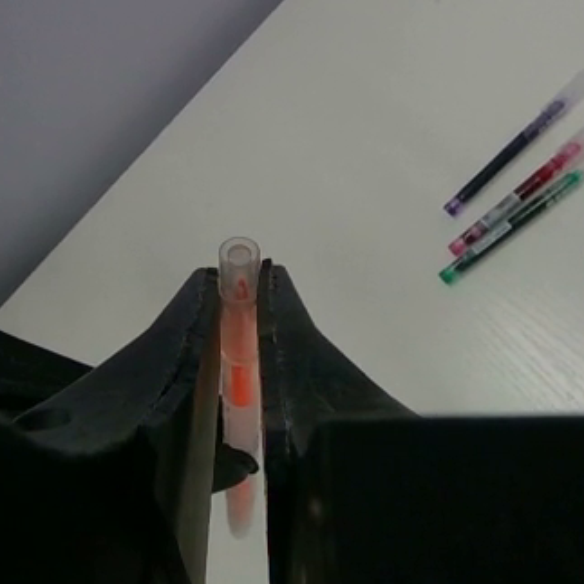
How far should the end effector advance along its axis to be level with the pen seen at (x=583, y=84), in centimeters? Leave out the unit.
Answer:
29.8
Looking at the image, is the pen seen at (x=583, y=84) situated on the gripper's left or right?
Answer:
right
